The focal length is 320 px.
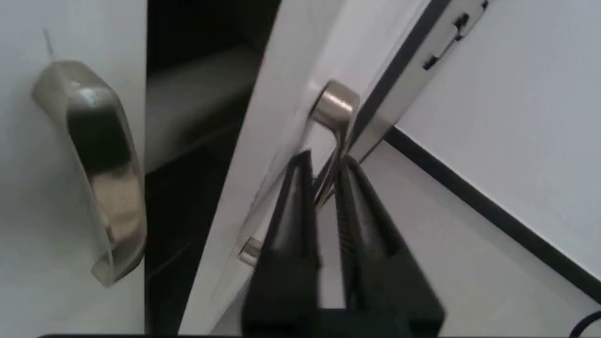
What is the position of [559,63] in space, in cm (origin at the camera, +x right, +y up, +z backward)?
(62.7, 25.5, -76.9)

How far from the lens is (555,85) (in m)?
0.792

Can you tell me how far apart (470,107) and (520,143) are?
0.172 metres

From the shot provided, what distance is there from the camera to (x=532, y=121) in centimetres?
84.9

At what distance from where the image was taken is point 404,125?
99.7 cm

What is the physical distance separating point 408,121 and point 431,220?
31.7 cm

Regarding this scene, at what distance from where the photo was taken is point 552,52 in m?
0.771

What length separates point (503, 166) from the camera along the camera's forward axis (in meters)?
0.940

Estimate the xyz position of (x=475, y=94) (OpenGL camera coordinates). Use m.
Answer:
(0.494, 0.210, -0.900)

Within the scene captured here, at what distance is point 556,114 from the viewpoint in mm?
800

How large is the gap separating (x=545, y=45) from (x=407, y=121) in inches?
14.74

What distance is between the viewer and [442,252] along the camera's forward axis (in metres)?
0.968

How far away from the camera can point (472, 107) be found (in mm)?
912

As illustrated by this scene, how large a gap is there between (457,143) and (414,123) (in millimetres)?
138
